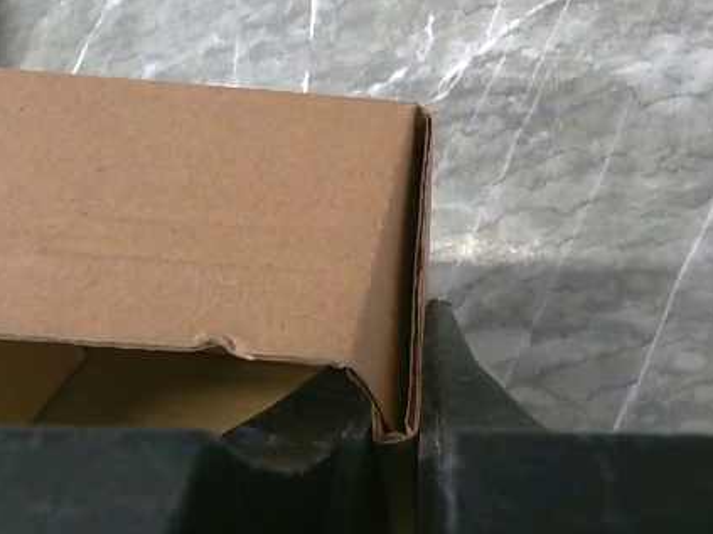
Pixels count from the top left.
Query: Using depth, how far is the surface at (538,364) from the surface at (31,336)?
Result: 7.1 inches
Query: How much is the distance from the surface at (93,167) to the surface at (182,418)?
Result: 4.1 inches
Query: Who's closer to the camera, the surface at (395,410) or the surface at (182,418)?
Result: The surface at (395,410)
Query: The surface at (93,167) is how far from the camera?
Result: 4.3 inches
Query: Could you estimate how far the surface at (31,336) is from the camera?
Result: 3.4 inches
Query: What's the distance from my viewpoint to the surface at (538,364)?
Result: 9.1 inches
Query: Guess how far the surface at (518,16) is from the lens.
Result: 9.8 inches
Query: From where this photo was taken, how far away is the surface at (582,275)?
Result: 9.0 inches
